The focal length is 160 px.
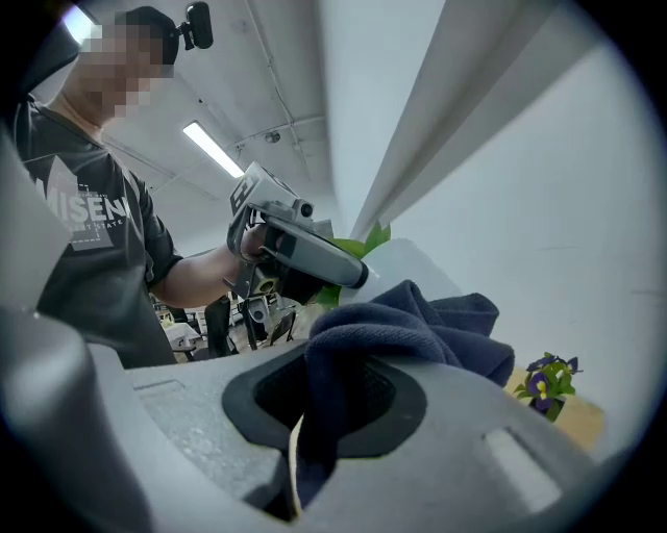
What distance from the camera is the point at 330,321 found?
0.307 feet

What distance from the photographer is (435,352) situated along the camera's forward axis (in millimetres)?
67

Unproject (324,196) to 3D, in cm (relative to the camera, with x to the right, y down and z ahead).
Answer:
(-14.6, -137.8, 304.7)

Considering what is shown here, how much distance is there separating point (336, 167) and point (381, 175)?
1.44 metres

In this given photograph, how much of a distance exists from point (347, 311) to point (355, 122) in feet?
3.27

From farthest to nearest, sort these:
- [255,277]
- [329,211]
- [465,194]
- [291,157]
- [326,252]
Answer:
[329,211], [291,157], [465,194], [255,277], [326,252]

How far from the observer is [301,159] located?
251.6cm

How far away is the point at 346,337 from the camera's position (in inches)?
3.06

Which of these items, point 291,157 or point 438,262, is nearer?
point 438,262

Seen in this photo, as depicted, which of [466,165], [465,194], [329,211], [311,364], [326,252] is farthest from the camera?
[329,211]

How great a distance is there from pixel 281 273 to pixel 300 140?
102.08 inches

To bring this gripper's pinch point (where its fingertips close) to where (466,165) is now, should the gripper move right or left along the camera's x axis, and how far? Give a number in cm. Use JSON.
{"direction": "right", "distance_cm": 39.4}

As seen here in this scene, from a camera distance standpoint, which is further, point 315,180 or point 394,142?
point 315,180

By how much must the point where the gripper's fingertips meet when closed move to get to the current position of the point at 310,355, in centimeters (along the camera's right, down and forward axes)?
(-0.5, -0.2, -2.7)

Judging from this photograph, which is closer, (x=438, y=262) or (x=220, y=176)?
(x=438, y=262)

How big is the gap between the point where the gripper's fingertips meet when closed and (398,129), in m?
0.58

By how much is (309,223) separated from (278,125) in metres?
2.43

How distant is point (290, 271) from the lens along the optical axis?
16.2 centimetres

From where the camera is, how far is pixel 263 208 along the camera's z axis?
151 millimetres

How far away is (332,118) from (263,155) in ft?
5.24

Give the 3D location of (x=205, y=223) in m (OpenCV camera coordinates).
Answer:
(-3.005, -0.978, 3.127)

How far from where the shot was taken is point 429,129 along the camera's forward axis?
373mm

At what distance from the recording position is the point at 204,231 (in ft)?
10.25

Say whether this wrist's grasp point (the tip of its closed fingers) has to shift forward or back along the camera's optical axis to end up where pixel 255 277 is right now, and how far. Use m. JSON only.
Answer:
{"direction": "forward", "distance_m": 0.056}

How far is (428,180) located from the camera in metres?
0.52

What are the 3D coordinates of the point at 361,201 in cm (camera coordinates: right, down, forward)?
(20.3, -43.6, 104.3)

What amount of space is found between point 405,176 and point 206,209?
168.63 inches
